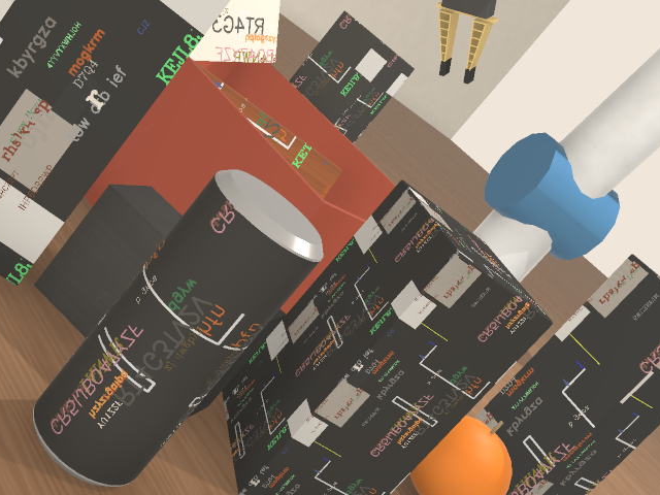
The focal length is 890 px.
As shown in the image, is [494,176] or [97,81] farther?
[494,176]

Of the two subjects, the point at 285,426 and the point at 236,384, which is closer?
the point at 285,426

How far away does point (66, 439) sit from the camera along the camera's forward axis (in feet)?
1.13

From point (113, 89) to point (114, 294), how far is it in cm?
10.3

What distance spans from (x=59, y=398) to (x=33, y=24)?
17.2 centimetres

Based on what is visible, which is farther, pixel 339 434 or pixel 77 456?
pixel 339 434

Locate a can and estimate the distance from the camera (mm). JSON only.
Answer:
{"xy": [176, 329], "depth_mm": 331}

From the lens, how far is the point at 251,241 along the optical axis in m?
0.32

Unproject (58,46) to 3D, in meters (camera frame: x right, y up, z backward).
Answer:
(-0.125, 0.093, -0.404)

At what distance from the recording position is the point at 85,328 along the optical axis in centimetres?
44.8

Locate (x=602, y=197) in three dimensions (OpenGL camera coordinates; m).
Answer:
(0.312, 0.057, -1.026)

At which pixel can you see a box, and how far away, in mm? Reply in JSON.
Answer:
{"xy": [378, 357], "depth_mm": 408}

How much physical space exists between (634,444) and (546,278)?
1.83 m

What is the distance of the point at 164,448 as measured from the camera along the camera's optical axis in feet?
1.36

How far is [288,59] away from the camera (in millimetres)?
2505

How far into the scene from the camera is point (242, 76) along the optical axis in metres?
0.90

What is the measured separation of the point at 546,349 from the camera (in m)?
0.65

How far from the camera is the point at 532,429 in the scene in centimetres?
63.3

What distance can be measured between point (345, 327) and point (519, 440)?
0.851 feet
